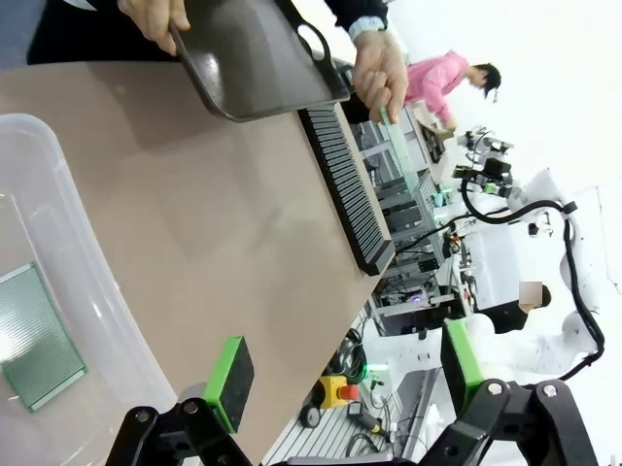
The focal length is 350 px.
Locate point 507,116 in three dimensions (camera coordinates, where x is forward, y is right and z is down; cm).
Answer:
(374.6, 244.5, -151.3)

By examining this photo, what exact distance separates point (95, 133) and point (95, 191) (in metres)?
0.076

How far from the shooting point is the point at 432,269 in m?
2.707

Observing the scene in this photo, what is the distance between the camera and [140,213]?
39.1 cm

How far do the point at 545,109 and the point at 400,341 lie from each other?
4116mm

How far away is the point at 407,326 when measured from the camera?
3.342m

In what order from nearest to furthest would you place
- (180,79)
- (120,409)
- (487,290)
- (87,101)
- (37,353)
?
(37,353) → (120,409) → (87,101) → (180,79) → (487,290)

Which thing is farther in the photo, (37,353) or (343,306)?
(343,306)

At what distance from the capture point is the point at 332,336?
687mm

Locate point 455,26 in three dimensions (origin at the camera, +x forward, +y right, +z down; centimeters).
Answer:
(352.7, 176.2, -259.8)

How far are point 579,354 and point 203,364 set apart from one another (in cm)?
89.5

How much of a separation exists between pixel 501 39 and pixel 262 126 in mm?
4235

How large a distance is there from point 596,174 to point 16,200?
17.039 feet

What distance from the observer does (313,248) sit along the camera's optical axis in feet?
2.331

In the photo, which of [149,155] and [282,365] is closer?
[149,155]

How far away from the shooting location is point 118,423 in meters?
0.290

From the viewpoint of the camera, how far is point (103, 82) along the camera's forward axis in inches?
14.62

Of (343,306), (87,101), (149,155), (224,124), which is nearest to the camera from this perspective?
(87,101)

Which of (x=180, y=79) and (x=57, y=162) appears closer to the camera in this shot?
(x=57, y=162)

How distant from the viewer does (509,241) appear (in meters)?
2.594

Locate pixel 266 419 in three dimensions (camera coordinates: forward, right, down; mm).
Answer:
(471, -67, 269)

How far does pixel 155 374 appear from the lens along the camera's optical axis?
0.830 feet

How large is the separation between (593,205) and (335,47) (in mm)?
4419
